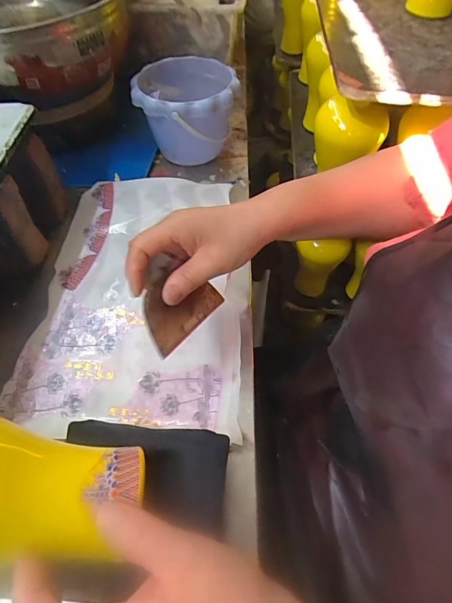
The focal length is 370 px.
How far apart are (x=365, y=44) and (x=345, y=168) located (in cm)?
28.6

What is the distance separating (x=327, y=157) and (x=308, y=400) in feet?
1.163

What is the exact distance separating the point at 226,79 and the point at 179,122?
142 mm

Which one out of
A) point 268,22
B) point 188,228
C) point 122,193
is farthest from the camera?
point 268,22

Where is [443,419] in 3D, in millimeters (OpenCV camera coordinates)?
(112, 61, 189)

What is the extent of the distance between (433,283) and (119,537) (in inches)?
9.03

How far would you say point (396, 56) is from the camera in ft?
1.598

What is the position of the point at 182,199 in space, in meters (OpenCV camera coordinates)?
(-0.064, -0.152, 0.546)

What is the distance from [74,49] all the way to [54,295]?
315 mm

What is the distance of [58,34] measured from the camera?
1.476ft

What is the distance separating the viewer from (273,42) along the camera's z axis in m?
1.989

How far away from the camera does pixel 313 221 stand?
353 mm

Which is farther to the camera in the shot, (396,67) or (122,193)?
(122,193)

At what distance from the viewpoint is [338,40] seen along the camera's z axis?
0.514 m

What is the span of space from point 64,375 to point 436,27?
72.4 cm

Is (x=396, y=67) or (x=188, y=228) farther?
(x=396, y=67)

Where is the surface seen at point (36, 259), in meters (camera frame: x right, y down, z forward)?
(-0.239, -0.053, 0.465)

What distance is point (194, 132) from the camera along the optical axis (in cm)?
53.3

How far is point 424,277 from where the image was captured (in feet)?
0.734

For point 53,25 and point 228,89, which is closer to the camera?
point 53,25

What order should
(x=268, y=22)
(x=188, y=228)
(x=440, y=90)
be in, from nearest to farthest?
(x=188, y=228)
(x=440, y=90)
(x=268, y=22)

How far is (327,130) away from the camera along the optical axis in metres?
0.532

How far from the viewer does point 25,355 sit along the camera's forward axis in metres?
0.403
